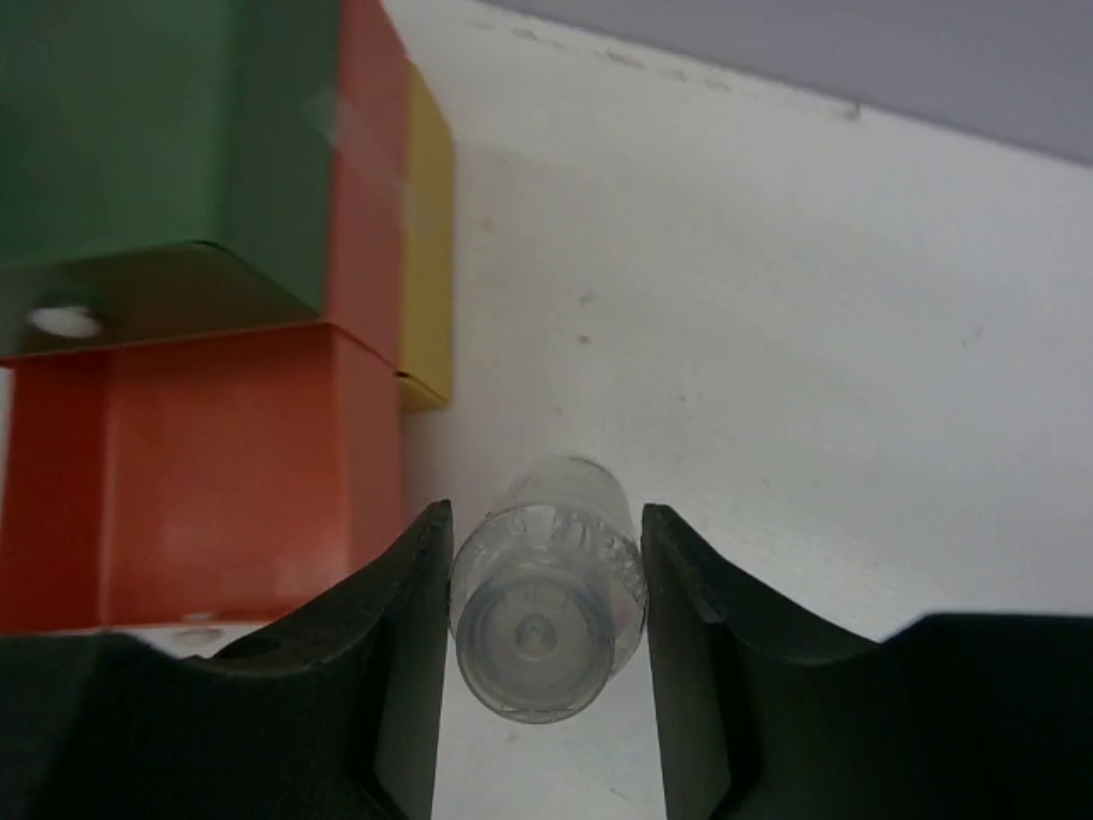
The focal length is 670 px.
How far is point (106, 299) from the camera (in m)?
0.25
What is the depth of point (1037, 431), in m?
0.35
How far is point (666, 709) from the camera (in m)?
0.11
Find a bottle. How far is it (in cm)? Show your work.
Position in the image: (549, 593)
Edges: (449, 611), (641, 570)
Apparent size = sqrt((641 - 449)^2 + (611 - 570)^2) = 196 px
Real size ≈ 3.7 cm
Depth = focal length * real size / apparent size = 670 * 3.7 / 196 = 12.6 cm
